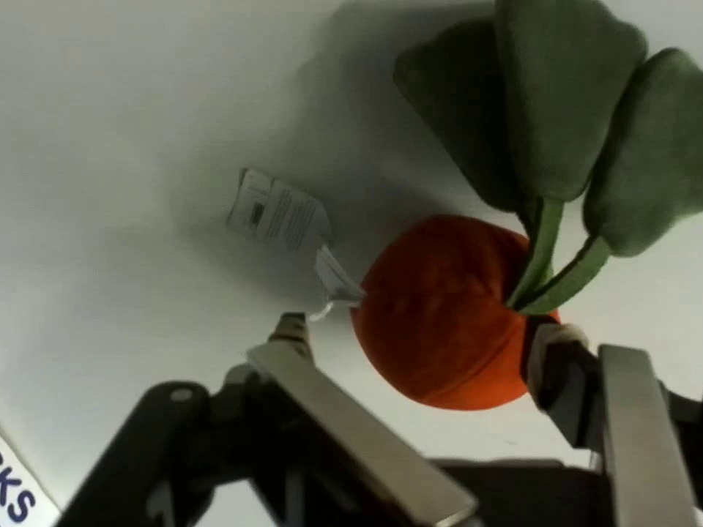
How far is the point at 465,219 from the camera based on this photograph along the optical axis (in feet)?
0.703

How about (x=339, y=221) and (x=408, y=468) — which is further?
(x=339, y=221)

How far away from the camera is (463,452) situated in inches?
11.90

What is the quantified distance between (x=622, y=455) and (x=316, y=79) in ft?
0.671

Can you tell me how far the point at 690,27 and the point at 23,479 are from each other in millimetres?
466

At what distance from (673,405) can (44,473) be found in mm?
396

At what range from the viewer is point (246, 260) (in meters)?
0.285

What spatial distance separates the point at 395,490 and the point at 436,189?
0.194 meters

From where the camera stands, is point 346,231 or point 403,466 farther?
point 346,231

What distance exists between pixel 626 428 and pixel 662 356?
0.631ft

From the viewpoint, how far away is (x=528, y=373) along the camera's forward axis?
17.1 cm

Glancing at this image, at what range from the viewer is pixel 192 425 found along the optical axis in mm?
100

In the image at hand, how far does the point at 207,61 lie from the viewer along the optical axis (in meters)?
0.254

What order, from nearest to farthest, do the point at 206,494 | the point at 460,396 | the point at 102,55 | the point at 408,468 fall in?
the point at 408,468, the point at 206,494, the point at 460,396, the point at 102,55

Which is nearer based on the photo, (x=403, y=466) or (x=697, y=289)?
(x=403, y=466)

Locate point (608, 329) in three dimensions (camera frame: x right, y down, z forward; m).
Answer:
(0.123, 0.032, 0.265)

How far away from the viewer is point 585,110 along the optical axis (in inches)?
6.83

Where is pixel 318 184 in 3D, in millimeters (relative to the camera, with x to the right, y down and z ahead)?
(-16, -39, 265)

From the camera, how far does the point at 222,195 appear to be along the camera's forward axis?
27.5 cm

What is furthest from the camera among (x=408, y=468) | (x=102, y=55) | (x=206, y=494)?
(x=102, y=55)

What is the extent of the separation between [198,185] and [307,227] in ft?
0.202

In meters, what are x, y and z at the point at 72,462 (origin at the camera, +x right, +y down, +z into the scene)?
(-0.193, 0.137, 0.359)

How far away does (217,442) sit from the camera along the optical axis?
0.108 m
